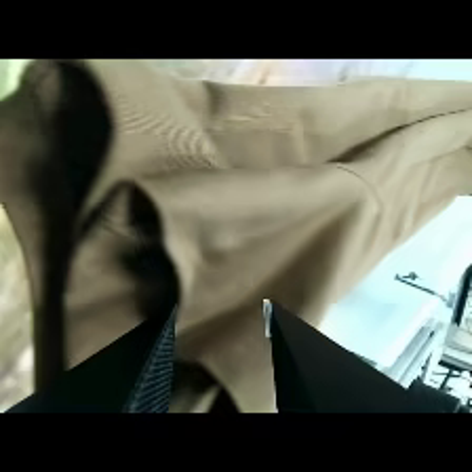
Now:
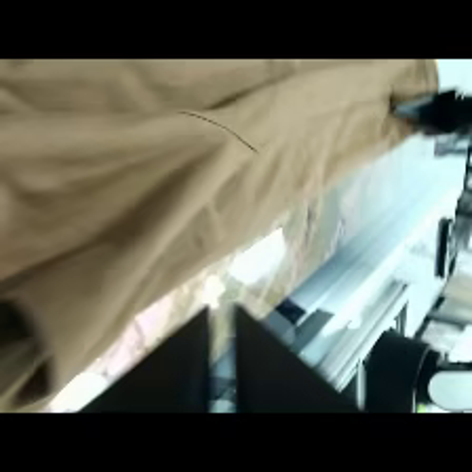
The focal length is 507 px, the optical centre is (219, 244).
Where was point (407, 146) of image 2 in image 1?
[460, 197]
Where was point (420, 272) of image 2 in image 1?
[443, 320]
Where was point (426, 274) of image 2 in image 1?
[447, 322]
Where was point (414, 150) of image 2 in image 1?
[464, 201]
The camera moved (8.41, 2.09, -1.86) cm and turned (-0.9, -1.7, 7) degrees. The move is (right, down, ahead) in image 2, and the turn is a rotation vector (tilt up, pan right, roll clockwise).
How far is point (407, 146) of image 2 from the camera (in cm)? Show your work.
Same point in image 1: (460, 197)
Lens distortion: small
Corrected for the turn = (460, 197) rotated by (0.9, 1.7, -7) degrees = (471, 158)
Shift in x = 471 - 407 = 64 px
Pixels from centre = 471 - 219 = 252 px
Depth = (focal length * move right - pixels from centre * move ahead) / shift = (507 * 8.41 - 252 * (-1.86)) / 64 = (4263.87 - (-468.72)) / 64 = 4732.59 / 64 = 73.9 cm
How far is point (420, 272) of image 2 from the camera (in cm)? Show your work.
Same point in image 1: (443, 320)
Lens distortion: small
Corrected for the turn = (443, 320) rotated by (0.9, 1.7, -7) degrees = (468, 284)
Shift in x = 468 - 420 = 48 px
Pixels from centre = 468 - 219 = 249 px
Depth = (focal length * move right - pixels from centre * move ahead) / shift = (507 * 8.41 - 249 * (-1.86)) / 48 = (4263.87 - (-463.14)) / 48 = 4727.01 / 48 = 98.5 cm
